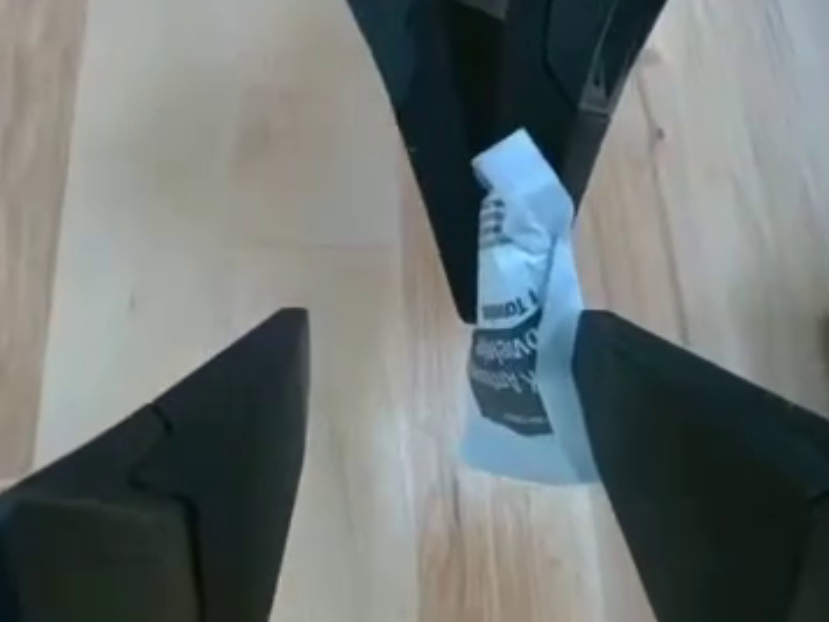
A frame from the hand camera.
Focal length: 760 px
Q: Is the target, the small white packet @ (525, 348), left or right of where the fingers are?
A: right
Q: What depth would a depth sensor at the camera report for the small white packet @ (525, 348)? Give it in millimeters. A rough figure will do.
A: about 112 mm
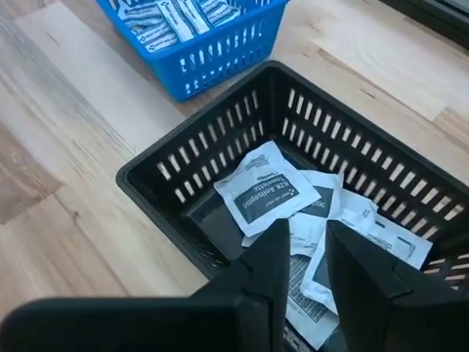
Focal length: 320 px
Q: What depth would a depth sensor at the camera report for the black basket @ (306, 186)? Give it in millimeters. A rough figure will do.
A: about 195 mm
